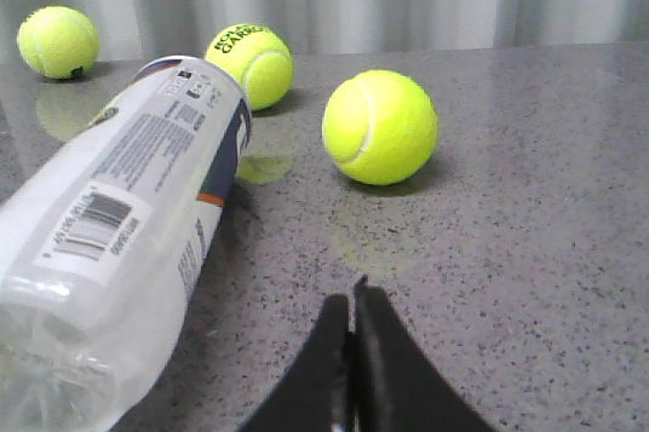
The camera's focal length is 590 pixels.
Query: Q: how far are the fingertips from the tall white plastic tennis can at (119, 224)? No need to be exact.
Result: 11 centimeters
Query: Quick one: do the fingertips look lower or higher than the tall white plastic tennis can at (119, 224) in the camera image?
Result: lower
